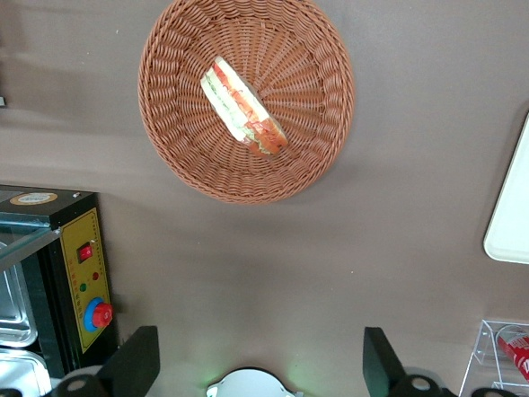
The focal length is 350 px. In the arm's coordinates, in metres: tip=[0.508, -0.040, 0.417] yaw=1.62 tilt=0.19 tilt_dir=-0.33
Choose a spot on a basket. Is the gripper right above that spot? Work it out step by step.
Basket: at (280, 44)
Spot straight below the gripper: (297, 170)
Error right in the picture: about -0.024 m
Error up in the picture: about 0.174 m
Picture right, in the arm's axes = (cos(yaw), sin(yaw)) = (cos(1.62), sin(1.62)) = (-0.049, 0.999)
Picture up, in the arm's axes = (-sin(yaw), cos(yaw)) = (-0.999, -0.049)
Move = error right * picture right + error up * picture up = -0.024 * (-0.049, 0.999) + 0.174 * (-0.999, -0.049) = (-0.173, -0.033) m
Target = tip + move = (0.508, -0.040) + (-0.173, -0.033) = (0.335, -0.073) m
Length of the move = sqrt((-0.173)^2 + (-0.033)^2) = 0.176 m
Lined up (within 0.02 m)? 0.176 >= 0.02, so no
